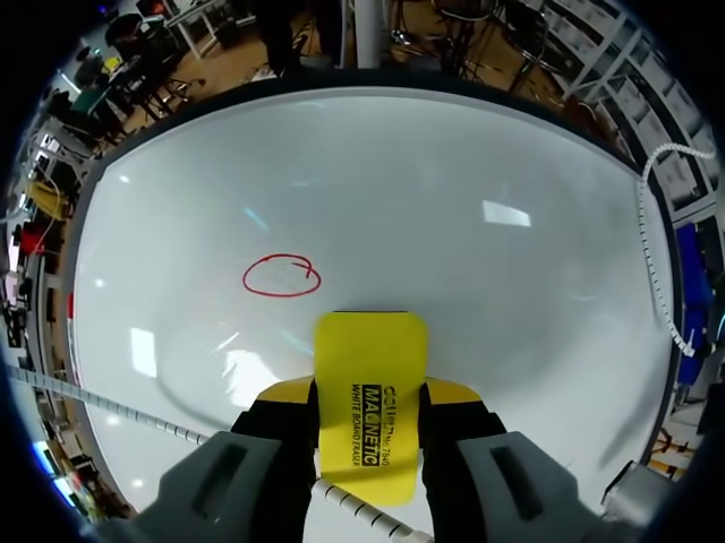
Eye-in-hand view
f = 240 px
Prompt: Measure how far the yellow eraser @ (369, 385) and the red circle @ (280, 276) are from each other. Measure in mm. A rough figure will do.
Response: Around 79 mm

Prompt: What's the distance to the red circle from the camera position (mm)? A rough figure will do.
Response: Around 130 mm

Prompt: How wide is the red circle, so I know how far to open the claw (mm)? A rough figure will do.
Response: Around 26 mm

